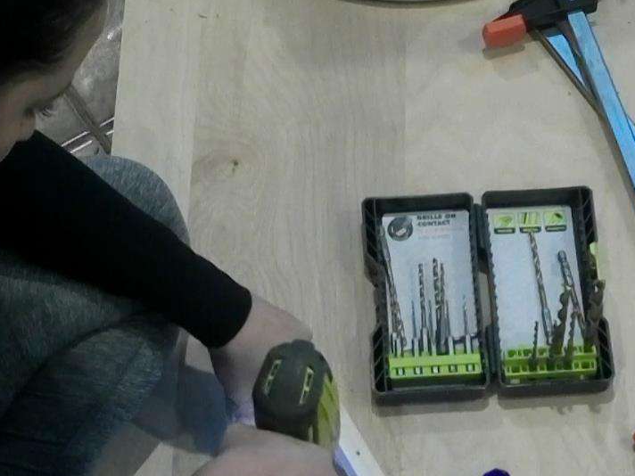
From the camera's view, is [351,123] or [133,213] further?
[351,123]

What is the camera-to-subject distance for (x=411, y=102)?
1.99 m

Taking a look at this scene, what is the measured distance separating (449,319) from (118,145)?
20.7 inches

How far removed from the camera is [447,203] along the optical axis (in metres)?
1.85

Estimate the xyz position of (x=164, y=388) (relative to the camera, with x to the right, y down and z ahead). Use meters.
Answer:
(-0.19, 0.19, 1.81)

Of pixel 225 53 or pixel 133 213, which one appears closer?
pixel 133 213

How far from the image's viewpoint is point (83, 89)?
6.79 ft

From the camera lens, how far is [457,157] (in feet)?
6.37

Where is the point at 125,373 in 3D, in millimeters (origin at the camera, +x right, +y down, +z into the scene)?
(-202, 143, 1543)

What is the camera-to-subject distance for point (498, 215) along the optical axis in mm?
1840

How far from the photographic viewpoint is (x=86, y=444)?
152cm

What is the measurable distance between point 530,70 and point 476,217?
0.28 metres

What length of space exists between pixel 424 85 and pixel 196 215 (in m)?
0.36

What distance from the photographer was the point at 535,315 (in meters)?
1.79

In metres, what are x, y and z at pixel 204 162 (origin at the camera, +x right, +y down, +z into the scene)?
(-0.15, -0.10, 1.97)

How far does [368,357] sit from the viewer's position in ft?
5.95

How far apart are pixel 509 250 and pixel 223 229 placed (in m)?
0.37

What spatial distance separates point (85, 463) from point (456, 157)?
68 cm

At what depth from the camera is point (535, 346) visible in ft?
5.75

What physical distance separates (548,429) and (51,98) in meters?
0.84
